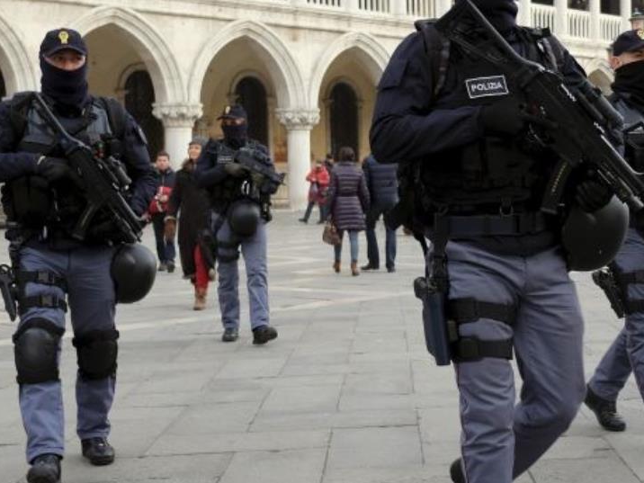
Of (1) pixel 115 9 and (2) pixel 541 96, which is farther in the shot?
(1) pixel 115 9

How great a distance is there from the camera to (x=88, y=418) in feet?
14.3

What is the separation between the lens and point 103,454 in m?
4.30

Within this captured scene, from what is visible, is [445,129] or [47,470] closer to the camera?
[445,129]

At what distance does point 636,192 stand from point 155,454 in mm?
2501

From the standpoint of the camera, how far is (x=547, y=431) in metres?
3.10

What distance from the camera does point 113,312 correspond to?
4.44 meters

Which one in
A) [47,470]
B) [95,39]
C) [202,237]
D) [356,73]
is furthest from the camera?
[356,73]

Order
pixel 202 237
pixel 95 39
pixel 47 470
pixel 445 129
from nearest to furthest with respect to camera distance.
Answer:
1. pixel 445 129
2. pixel 47 470
3. pixel 202 237
4. pixel 95 39

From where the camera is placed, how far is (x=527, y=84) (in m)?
2.95

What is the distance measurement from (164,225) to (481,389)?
34.0 feet

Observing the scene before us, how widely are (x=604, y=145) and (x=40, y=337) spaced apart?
2.34 metres

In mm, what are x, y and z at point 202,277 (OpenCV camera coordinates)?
(-1123, 339, 9399)

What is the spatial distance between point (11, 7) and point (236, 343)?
14.9 meters

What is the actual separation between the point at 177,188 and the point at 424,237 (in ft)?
24.9

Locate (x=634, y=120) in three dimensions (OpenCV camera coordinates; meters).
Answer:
(1.38, -0.54, 4.39)

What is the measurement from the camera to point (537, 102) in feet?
9.65

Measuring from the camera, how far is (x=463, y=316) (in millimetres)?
2990

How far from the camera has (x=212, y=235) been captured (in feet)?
24.9

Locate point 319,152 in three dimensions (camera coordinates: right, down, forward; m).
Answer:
(-0.07, -2.77, 31.03)

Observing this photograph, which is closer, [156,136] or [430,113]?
[430,113]

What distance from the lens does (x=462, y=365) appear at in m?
2.97

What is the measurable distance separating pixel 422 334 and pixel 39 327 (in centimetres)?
408
